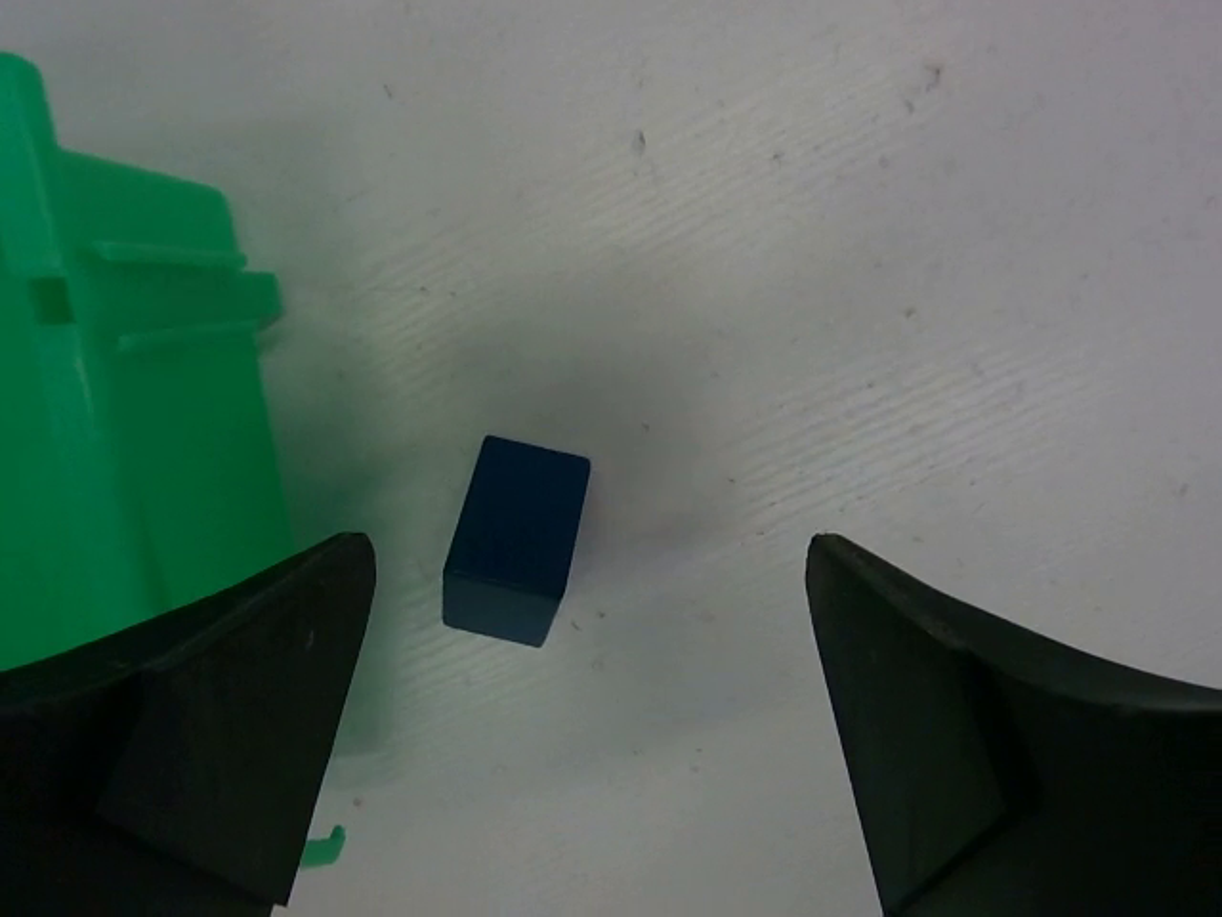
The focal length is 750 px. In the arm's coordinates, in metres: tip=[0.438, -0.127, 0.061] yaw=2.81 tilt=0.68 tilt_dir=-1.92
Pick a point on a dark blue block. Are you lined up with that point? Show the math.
Dark blue block: pixel (510, 553)
Going straight down, the gripper lands at: (588, 521)
Gap right in the picture ≈ -0.018 m
Gap up in the picture ≈ -0.002 m
Picture right, in the arm's axes = (cos(yaw), sin(yaw)) = (cos(2.81), sin(2.81)) = (-0.946, 0.326)
Picture up, in the arm's axes = (-sin(yaw), cos(yaw)) = (-0.326, -0.946)
Move = gap right × picture right + gap up × picture up = -0.018 × (-0.946, 0.326) + (-0.002) × (-0.326, -0.946) = (0.018, -0.004) m
New position = tip + move = (0.438, -0.127) + (0.018, -0.004) = (0.456, -0.131) m
Distance to move = √(0.018² + (-0.004)²) = 0.018 m
Lined up (within 0.02 m)? 0.018 < 0.02, so yes
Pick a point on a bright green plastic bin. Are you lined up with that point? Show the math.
Bright green plastic bin: pixel (142, 501)
Going straight down, the gripper lands at: (588, 521)
Gap right in the picture ≈ -0.076 m
Gap up in the picture ≈ 0.020 m
Picture right, in the arm's axes = (cos(yaw), sin(yaw)) = (cos(2.81), sin(2.81)) = (-0.946, 0.326)
Picture up, in the arm's axes = (-sin(yaw), cos(yaw)) = (-0.326, -0.946)
Move = gap right × picture right + gap up × picture up = -0.076 × (-0.946, 0.326) + 0.020 × (-0.326, -0.946) = (0.065, -0.044) m
New position = tip + move = (0.438, -0.127) + (0.065, -0.044) = (0.503, -0.171) m
Distance to move = √(0.065² + (-0.044)²) = 0.078 m
Lined up (within 0.02 m)? 0.078 ≥ 0.02, so no
